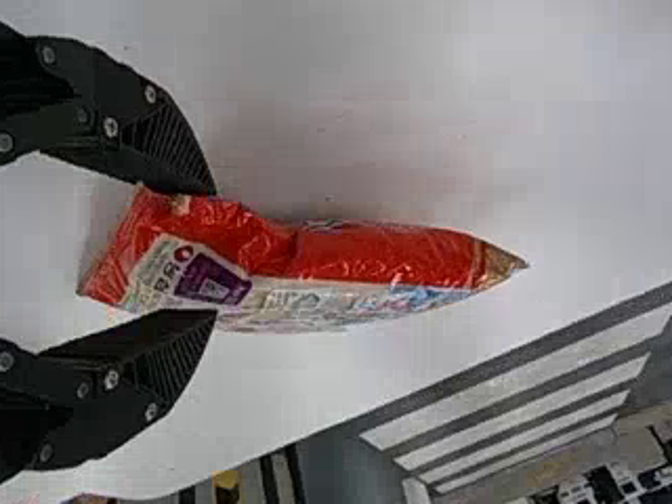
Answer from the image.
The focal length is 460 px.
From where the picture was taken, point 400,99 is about 0.26m away.
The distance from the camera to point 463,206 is 0.35m.
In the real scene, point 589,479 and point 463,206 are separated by 9.11m, point to point.
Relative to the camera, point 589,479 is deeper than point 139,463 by 6.91m.
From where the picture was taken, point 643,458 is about 5.40m away.
